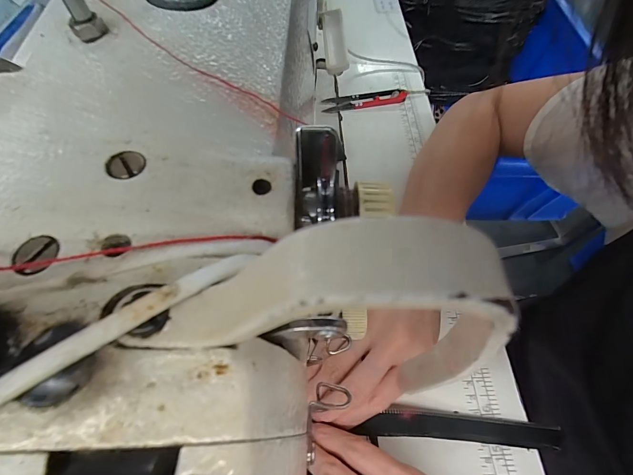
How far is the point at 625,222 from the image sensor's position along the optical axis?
10.28 inches

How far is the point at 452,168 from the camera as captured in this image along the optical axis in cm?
30.5

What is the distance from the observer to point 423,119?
0.399 m

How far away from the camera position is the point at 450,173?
0.303 metres

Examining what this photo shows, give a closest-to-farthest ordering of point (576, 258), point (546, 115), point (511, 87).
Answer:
1. point (546, 115)
2. point (511, 87)
3. point (576, 258)

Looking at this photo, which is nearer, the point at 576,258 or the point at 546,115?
the point at 546,115

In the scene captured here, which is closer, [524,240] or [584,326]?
[584,326]

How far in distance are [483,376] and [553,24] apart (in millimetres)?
739

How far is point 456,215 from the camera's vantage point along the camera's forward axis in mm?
290

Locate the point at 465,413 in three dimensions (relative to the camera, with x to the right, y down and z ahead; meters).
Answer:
(0.110, 0.129, 0.243)

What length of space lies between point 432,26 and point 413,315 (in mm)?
628

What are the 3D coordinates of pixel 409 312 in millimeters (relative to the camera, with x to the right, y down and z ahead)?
(63, 51, 225)

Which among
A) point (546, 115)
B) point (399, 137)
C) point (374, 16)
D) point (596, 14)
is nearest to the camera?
point (546, 115)

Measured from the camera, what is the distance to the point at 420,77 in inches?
17.53

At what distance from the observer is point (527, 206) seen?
584 millimetres

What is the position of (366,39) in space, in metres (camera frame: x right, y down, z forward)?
(0.084, -0.329, 0.550)

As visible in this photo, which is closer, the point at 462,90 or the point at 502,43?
the point at 502,43

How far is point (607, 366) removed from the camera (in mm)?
250

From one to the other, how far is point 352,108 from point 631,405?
1.192ft

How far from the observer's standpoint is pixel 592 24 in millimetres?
630

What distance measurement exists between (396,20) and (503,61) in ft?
1.098

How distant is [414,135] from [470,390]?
272mm

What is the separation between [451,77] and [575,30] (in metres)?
0.233
